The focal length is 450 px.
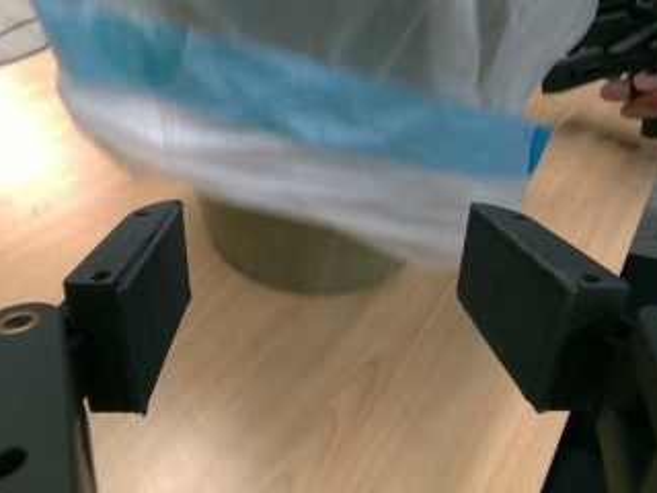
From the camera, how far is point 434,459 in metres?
0.22

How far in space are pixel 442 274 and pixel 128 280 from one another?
259mm

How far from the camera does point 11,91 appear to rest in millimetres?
421

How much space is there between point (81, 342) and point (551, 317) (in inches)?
3.17

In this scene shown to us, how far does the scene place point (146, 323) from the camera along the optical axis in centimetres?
8.1

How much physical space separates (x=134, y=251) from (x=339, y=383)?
0.19m

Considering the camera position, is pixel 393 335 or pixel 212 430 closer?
pixel 212 430

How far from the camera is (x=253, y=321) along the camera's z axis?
0.27 meters

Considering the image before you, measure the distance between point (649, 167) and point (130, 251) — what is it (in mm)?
465

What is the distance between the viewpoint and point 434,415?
0.24 meters

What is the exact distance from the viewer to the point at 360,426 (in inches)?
9.11

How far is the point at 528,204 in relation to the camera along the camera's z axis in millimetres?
363

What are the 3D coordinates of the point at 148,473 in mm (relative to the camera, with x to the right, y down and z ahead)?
(-86, 108, 206)

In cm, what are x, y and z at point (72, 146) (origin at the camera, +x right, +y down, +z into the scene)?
(-22.1, -8.6, 36.8)

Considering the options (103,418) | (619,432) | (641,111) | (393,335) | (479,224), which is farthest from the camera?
(641,111)

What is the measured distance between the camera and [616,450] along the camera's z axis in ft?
0.23

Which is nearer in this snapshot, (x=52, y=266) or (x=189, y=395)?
(x=189, y=395)
